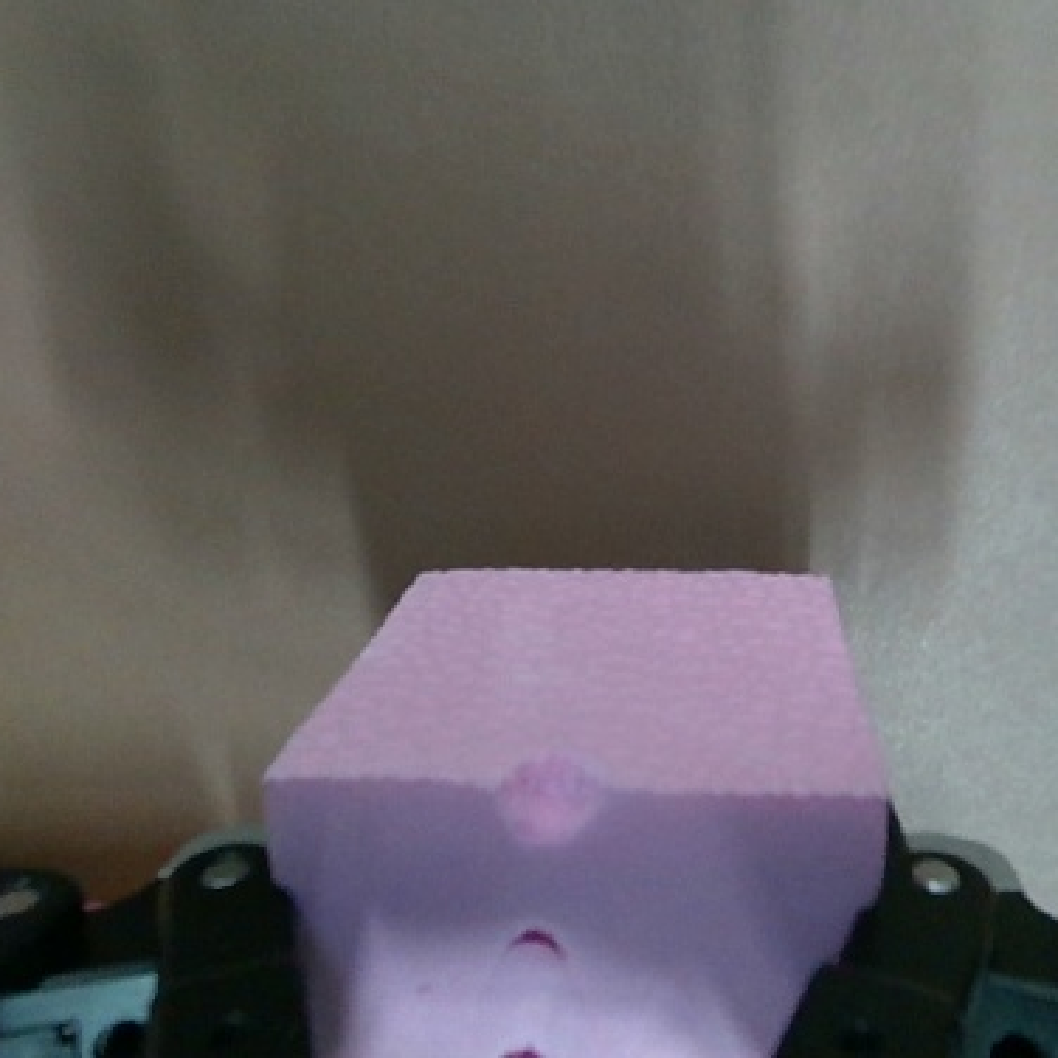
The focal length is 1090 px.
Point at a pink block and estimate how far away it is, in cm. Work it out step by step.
Position in the image: (578, 820)
Opposite edges: (268, 814), (884, 814)
Span in the image = 884 − 268 = 616 px
True span ≈ 5.9 cm
Depth = focal length × true span / span in the image = 1090 × 5.9 / 616 = 10.4 cm
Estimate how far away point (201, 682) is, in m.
0.19
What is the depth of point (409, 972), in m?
0.10
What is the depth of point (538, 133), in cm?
16.3
